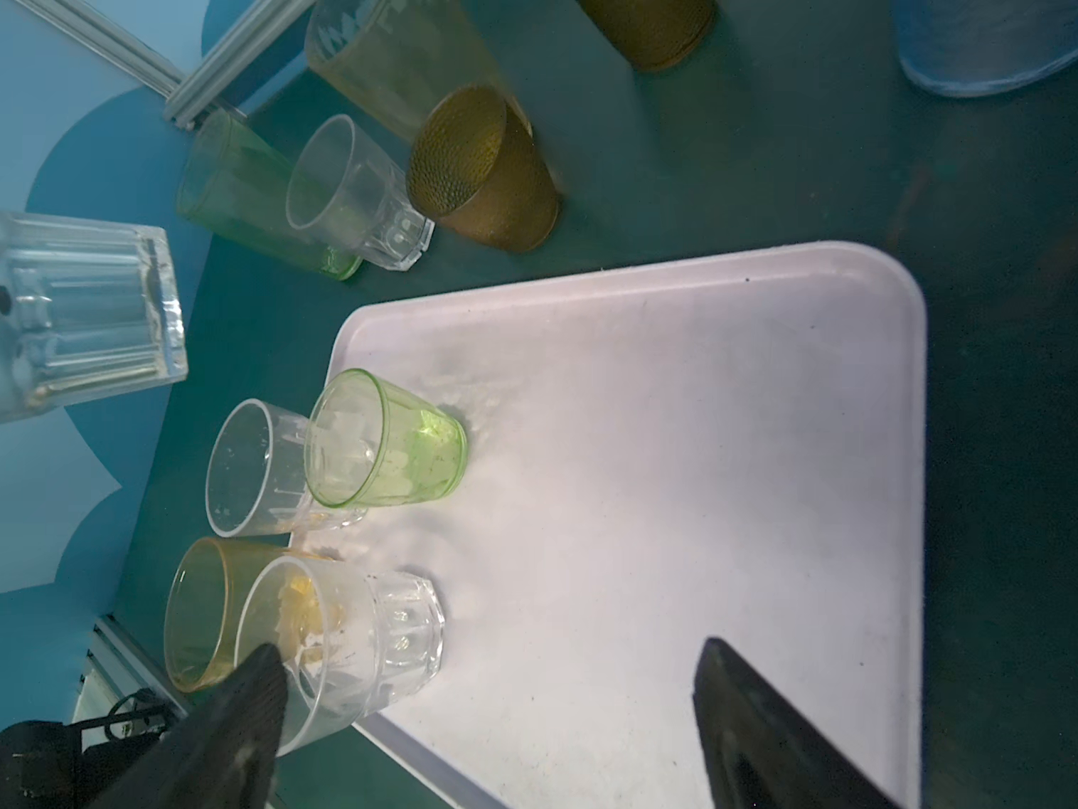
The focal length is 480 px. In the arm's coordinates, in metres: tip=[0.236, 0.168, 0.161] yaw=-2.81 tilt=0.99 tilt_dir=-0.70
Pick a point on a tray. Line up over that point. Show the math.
Tray: at (688, 407)
Going straight down, the gripper lands at: (695, 631)
Gap right in the image ≈ 0.010 m
Gap up in the image ≈ 0.094 m
Image right, in the arm's axes = (cos(yaw), sin(yaw)) = (cos(-2.81), sin(-2.81)) = (-0.946, -0.326)
Image up, in the arm's axes = (-sin(yaw), cos(yaw)) = (0.326, -0.946)
Move = gap right × image right + gap up × image up = 0.010 × (-0.946, -0.326) + 0.094 × (0.326, -0.946) = (0.021, -0.092) m
New position = tip + move = (0.236, 0.168) + (0.021, -0.092) = (0.257, 0.076) m
Length of the move = √(0.021² + (-0.092)²) = 0.094 m
Already lined up (within 0.02 m)? 0.094 ≥ 0.02, so no
